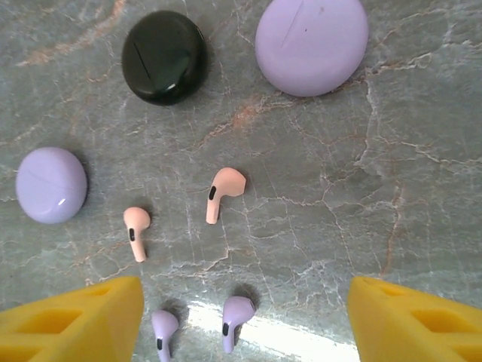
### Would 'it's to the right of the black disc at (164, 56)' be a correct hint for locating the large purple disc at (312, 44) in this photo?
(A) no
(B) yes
B

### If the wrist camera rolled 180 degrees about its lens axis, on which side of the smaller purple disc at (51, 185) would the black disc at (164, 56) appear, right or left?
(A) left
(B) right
A

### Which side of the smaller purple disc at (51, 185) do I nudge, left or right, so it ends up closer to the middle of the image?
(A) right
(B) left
B

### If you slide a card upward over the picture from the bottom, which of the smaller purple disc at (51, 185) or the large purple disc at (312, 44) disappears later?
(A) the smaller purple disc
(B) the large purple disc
B

